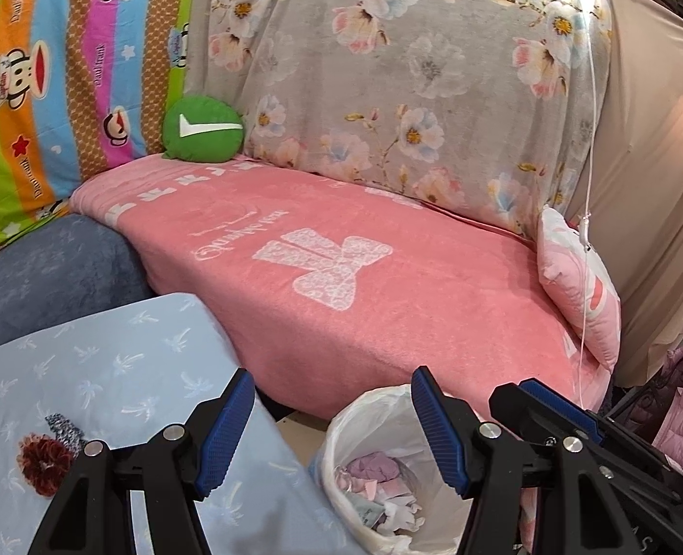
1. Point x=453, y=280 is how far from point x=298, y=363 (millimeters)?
Roughly 367 millimeters.
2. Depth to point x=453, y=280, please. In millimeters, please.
Depth: 621 millimeters.
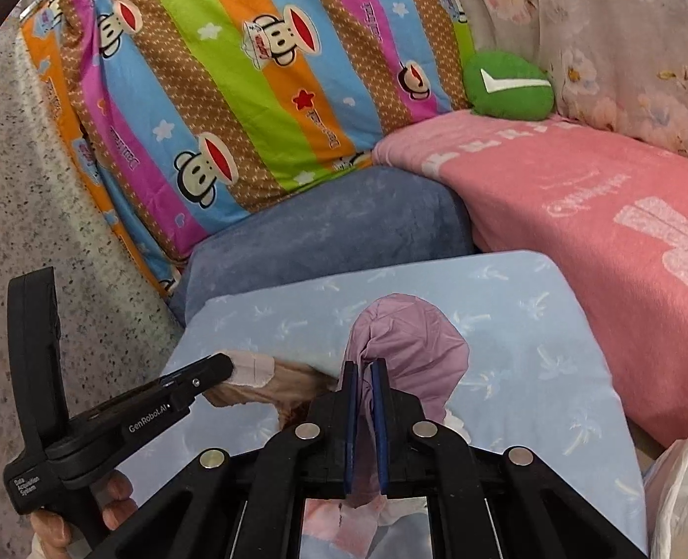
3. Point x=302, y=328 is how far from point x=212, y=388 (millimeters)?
Roughly 257 millimeters.
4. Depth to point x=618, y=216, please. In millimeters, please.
Depth: 329 millimeters.
